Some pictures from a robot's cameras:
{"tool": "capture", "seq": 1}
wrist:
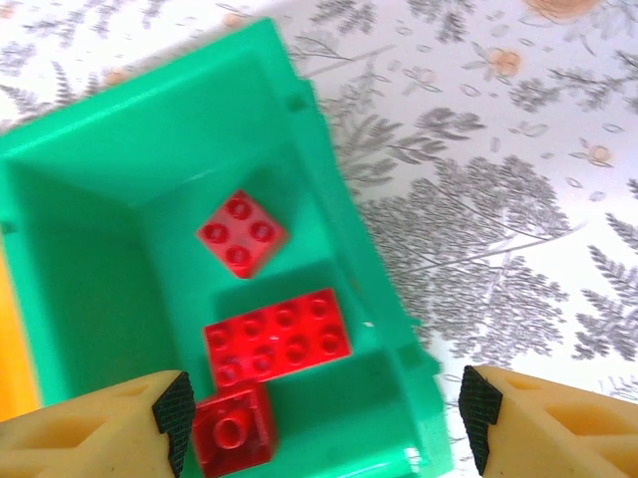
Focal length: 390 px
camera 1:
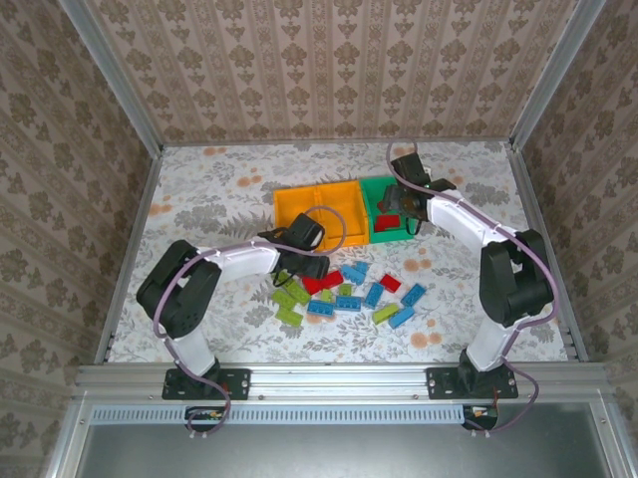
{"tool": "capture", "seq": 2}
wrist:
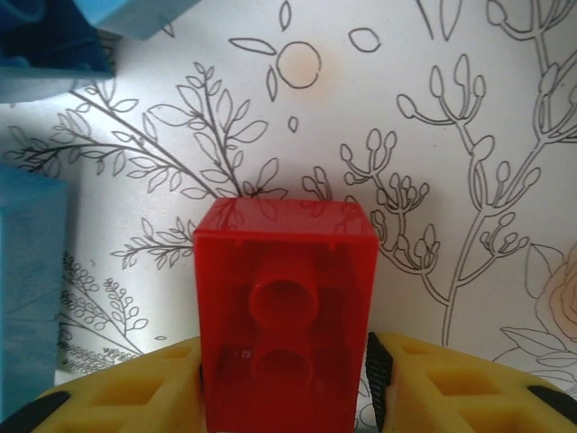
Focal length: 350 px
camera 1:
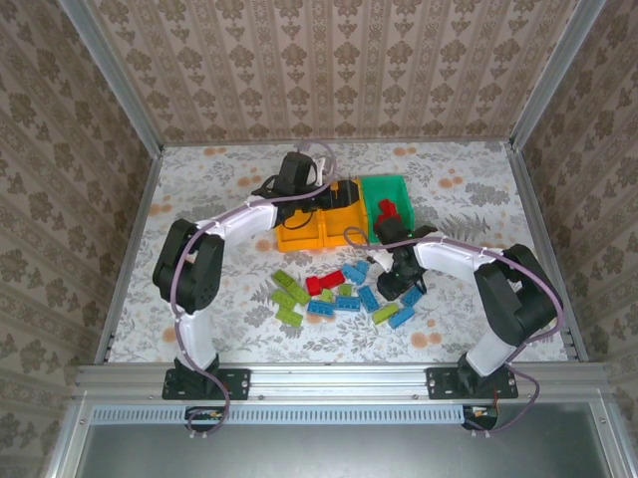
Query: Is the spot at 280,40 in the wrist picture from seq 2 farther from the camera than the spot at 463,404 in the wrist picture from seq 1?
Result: No
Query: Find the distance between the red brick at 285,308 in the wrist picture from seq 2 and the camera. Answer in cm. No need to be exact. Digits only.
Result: 7
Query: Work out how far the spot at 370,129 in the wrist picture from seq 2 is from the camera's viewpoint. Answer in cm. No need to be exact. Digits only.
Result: 8
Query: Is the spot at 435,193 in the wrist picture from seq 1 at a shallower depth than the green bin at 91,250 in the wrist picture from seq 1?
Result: No
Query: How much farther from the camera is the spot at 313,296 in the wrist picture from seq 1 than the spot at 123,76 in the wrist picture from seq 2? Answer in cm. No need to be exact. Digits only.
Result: 10
